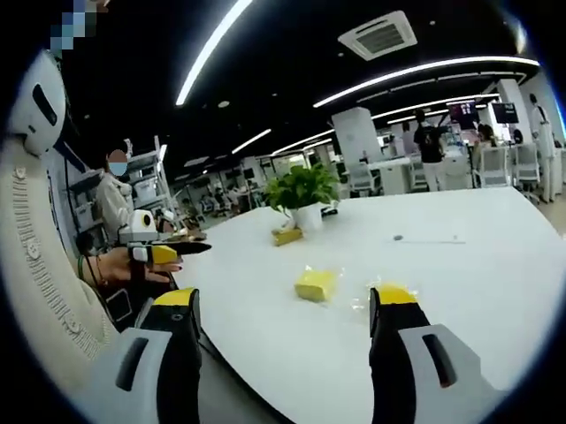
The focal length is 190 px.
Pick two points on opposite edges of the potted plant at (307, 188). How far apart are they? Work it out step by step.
Real size: about 27.6 cm
Edges: (290, 212), (323, 166)
Apparent size = sqrt((323 - 290)^2 + (212 - 166)^2) = 57 px
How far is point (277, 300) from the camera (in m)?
0.454
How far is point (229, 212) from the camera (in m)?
5.815
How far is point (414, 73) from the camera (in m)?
2.889
